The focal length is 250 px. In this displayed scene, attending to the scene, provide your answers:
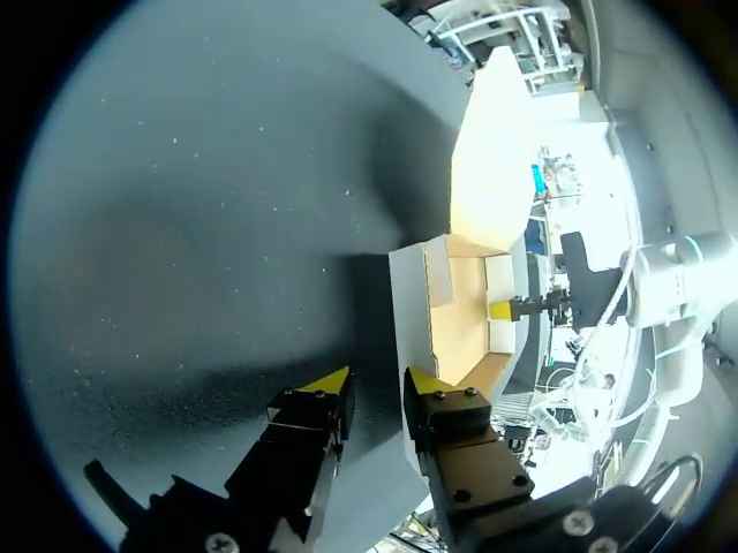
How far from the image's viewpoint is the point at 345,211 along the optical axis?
13.9cm

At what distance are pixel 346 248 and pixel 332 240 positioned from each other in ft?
0.035

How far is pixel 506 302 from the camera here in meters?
0.292

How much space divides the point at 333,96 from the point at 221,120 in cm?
8.6

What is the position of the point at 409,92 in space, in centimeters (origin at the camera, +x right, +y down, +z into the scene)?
(3.4, -21.5, 20.8)

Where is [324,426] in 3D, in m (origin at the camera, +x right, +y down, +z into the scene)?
(-0.018, 0.047, 0.070)

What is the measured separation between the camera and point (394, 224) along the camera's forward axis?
173mm

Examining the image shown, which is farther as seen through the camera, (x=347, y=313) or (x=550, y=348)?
(x=550, y=348)

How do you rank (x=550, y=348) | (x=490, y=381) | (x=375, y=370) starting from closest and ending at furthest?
1. (x=375, y=370)
2. (x=490, y=381)
3. (x=550, y=348)

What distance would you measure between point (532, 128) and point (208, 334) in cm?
32.5

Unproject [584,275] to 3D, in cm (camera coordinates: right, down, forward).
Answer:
(23.8, -1.1, 20.9)

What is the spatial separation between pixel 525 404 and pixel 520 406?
40 mm

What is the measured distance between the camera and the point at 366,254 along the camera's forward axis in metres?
0.150

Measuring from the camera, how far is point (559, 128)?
2.670 metres

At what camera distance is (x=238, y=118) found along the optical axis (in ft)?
0.282

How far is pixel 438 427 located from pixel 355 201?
0.130 meters

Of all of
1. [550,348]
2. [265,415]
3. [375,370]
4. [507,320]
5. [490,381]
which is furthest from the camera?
[550,348]

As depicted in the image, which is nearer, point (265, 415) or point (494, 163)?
point (265, 415)

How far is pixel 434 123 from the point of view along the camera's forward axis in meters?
0.240

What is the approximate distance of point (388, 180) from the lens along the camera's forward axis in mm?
169

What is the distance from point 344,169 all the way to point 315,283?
74 mm

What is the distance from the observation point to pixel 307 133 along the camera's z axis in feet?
0.387

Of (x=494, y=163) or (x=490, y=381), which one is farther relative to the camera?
(x=490, y=381)
